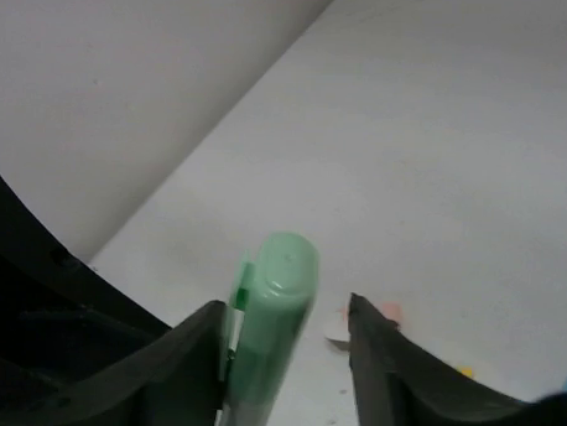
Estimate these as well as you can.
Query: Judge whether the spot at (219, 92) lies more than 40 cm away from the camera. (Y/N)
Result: Y
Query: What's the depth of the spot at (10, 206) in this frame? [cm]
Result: approx. 14.8 cm
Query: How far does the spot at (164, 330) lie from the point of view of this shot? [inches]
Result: approx. 6.4 in
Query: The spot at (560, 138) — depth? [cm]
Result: approx. 42.9 cm
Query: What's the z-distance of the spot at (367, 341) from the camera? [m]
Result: approx. 0.108 m
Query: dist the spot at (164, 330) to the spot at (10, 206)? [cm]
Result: approx. 5.9 cm
